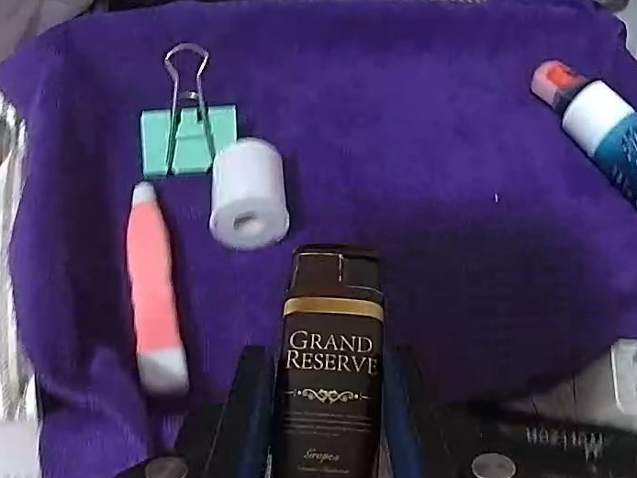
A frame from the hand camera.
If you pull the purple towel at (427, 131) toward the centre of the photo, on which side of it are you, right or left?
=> Left.
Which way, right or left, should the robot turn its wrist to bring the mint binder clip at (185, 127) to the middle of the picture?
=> Left.
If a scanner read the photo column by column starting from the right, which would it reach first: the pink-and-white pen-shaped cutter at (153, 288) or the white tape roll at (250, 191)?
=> The white tape roll.
